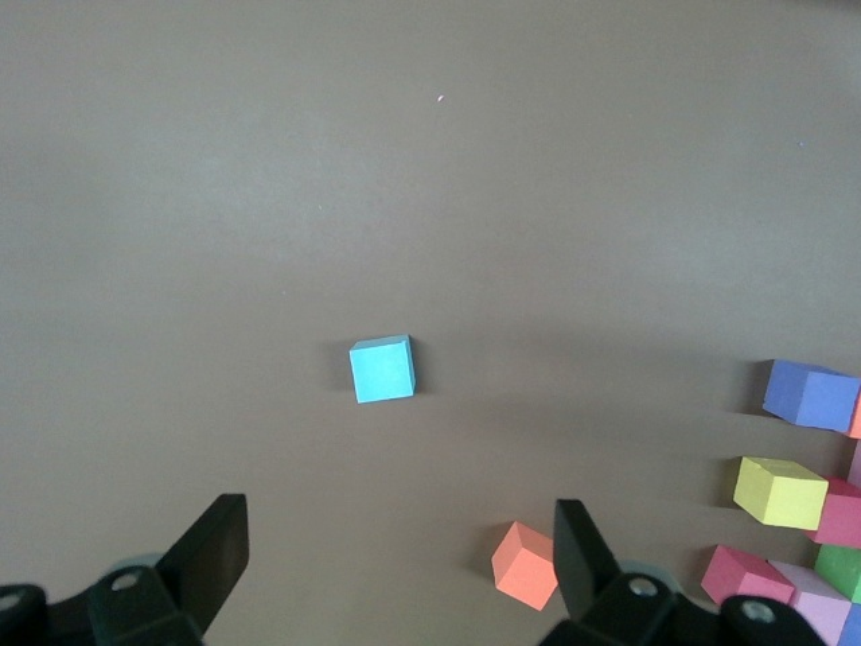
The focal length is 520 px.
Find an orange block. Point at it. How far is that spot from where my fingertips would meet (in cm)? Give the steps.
Where the fingertips would meet: pixel (402, 526), depth ≈ 16.4 cm
Orange block: pixel (525, 575), depth ≈ 59.1 cm
Ahead = object depth - fingertip depth = 59.1 - 16.4 = 42.7 cm
Right of the fingertips ≈ 11.4 cm
Down from the fingertips ≈ 21.9 cm
Distance = sqrt(ahead^2 + right^2 + down^2) = sqrt(42.7^2 + 11.4^2 + 21.9^2) = 49.3 cm
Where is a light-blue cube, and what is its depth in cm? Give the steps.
Location: (384, 376)
Edge pixels: (378, 339), (387, 399)
Size in the image = sqrt((387 - 378)^2 + (399 - 339)^2) = 61 px
Physical size ≈ 6.6 cm
Distance = focal length * physical size / size in the image = 520 * 6.6 / 61 = 56.3 cm
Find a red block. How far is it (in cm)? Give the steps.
Location: (841, 512)
Edge pixels: (832, 544), (839, 479)
Size in the image = sqrt((839 - 832)^2 + (544 - 479)^2) = 65 px
Physical size ≈ 7.7 cm
Distance = focal length * physical size / size in the image = 520 * 7.7 / 65 = 61.6 cm
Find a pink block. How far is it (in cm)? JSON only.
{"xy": [736, 572], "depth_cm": 60.7}
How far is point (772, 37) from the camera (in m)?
0.56
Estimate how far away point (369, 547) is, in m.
0.66
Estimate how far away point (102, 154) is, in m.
0.59
